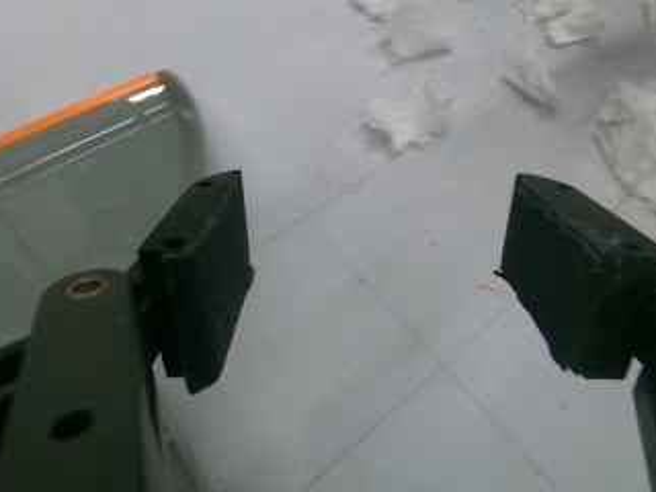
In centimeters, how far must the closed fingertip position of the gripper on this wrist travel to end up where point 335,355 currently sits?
8.9

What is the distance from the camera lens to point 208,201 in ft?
0.318

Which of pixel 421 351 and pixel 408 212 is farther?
pixel 408 212

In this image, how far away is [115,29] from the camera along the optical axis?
297 millimetres

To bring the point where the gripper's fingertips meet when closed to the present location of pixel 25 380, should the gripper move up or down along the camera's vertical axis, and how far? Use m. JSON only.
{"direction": "down", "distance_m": 0.022}

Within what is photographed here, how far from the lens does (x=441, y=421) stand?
16.7 cm

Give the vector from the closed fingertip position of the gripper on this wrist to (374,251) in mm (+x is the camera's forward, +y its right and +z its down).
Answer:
(98, 11, 7)

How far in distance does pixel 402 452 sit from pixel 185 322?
0.114 m

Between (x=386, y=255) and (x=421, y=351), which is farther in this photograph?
(x=386, y=255)

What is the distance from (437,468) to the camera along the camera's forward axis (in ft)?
0.519

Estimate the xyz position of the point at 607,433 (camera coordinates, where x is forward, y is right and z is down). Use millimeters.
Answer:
(160, 105, 70)

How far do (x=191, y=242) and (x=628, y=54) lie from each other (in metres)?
0.306

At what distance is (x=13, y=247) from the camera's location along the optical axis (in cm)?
21.3

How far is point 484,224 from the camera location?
0.690ft

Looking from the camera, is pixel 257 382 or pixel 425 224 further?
pixel 425 224

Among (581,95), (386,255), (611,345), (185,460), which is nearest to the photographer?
(611,345)

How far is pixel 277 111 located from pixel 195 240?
7.43 inches

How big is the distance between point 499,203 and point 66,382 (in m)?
0.200

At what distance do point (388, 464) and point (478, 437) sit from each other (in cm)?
3.5

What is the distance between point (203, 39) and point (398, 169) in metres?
0.160

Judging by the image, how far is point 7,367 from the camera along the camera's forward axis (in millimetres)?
70

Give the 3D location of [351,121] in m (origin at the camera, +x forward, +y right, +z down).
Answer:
(0.248, 0.013, -0.069)

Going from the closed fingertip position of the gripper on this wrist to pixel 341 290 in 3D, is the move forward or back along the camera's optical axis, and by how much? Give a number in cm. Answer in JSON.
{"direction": "forward", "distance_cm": 8.9}

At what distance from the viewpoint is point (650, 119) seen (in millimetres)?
222

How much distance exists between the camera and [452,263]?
0.201 metres

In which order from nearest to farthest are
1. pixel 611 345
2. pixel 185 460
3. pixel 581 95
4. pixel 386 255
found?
pixel 611 345 < pixel 185 460 < pixel 386 255 < pixel 581 95

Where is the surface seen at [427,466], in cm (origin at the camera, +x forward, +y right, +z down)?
(15.9, 3.6, 8.0)
